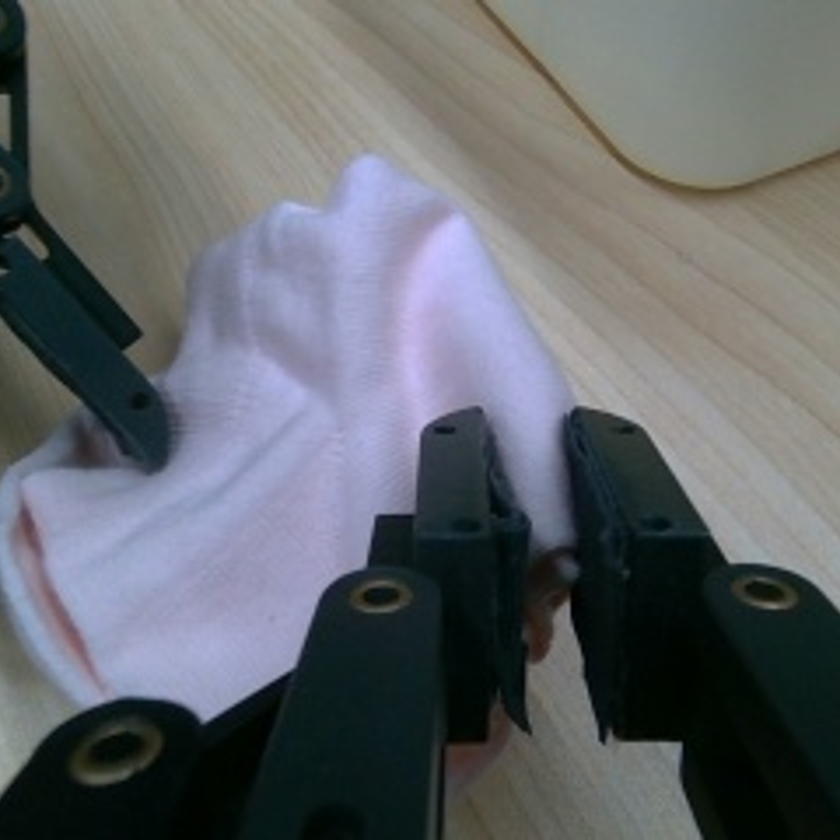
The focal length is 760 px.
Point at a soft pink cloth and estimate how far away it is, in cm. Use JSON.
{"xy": [358, 330], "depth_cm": 9.9}
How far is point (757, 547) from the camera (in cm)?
14.1
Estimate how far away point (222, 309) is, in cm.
11.2
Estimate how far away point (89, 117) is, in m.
0.189
